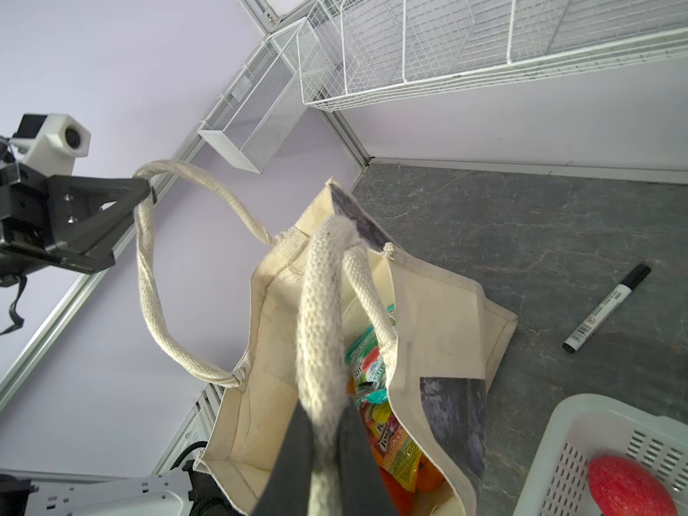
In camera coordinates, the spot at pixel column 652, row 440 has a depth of 270 mm.
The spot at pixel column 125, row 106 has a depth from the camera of 503 mm.
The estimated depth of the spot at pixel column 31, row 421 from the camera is 534 mm.
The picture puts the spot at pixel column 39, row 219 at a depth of 222 mm.
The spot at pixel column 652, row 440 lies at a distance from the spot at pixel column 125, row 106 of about 819 mm.
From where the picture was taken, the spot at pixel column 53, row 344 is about 522 mm away.
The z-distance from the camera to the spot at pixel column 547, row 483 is 281 mm.
